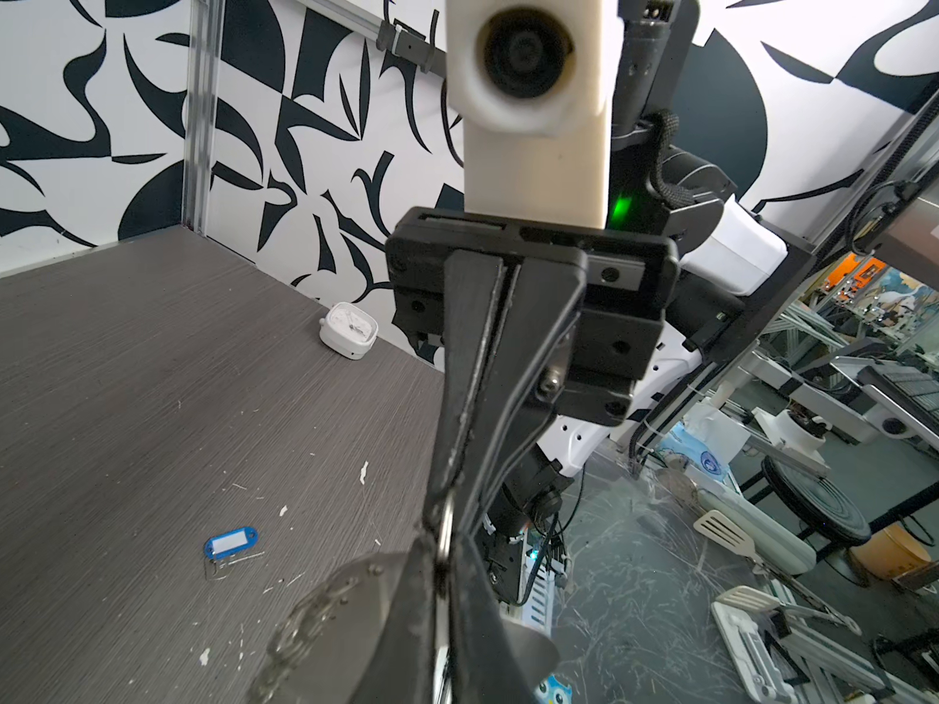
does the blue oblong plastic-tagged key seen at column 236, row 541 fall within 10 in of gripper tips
No
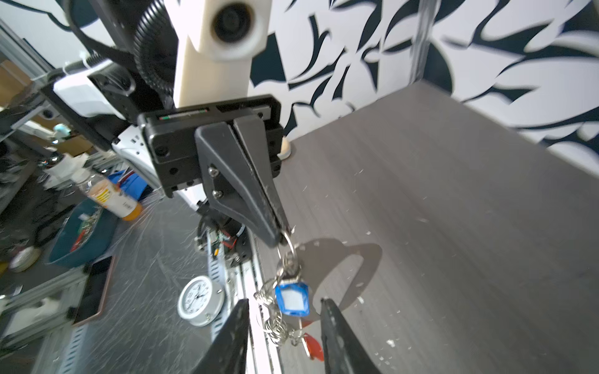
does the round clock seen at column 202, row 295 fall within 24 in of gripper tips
Yes
